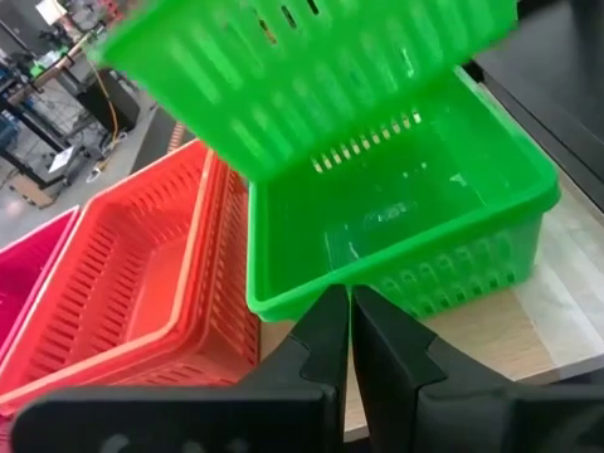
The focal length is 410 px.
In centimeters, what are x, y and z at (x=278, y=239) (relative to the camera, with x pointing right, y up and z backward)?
(-1.1, -0.6, -19.6)

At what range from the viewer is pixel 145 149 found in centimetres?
329.5

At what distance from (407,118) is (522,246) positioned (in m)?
0.142

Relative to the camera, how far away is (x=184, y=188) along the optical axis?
0.952 ft

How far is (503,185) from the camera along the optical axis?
17.2 cm

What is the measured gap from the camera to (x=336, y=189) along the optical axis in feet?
0.900

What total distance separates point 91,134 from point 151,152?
0.968 m

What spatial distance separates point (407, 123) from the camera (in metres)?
0.269

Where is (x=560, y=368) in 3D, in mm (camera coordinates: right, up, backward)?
(99, -54, -151)

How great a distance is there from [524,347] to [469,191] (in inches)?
3.52

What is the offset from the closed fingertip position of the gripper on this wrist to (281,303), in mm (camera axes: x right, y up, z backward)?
(-20, -8, -38)

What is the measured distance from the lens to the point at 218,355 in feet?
0.584

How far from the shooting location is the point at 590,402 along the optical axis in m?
0.034

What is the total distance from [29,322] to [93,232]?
0.077 m

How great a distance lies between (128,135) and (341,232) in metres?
3.804

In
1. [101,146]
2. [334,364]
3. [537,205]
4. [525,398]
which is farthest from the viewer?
[101,146]

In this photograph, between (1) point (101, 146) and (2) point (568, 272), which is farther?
(1) point (101, 146)

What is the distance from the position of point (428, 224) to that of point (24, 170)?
396.9 cm

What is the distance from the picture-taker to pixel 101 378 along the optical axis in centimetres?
17.1

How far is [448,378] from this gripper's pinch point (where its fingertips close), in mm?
52

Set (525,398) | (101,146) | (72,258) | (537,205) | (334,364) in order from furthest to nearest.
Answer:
(101,146) > (72,258) > (537,205) > (334,364) > (525,398)

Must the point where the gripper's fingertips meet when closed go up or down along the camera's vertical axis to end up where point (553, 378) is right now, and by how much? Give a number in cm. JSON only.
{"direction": "down", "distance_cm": 3.9}

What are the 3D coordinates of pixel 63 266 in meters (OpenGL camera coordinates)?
(-0.143, -0.024, -0.245)

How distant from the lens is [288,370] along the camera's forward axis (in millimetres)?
60

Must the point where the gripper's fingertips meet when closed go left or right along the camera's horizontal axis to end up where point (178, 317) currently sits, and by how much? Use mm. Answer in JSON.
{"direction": "left", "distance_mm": 61}

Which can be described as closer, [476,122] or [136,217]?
[476,122]

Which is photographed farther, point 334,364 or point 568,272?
point 568,272
